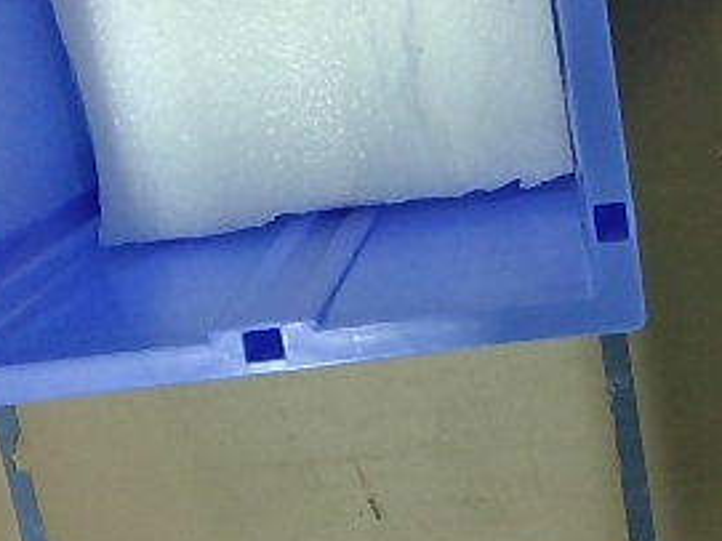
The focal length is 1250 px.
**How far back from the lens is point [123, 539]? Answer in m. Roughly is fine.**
approximately 0.53 m

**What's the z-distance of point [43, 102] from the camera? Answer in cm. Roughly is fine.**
approximately 43 cm

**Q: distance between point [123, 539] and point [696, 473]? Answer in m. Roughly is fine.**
approximately 0.23 m

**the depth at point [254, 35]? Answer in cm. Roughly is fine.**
approximately 42 cm

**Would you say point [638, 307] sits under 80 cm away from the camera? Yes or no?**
yes

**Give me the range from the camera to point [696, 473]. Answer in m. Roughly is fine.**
approximately 0.49 m

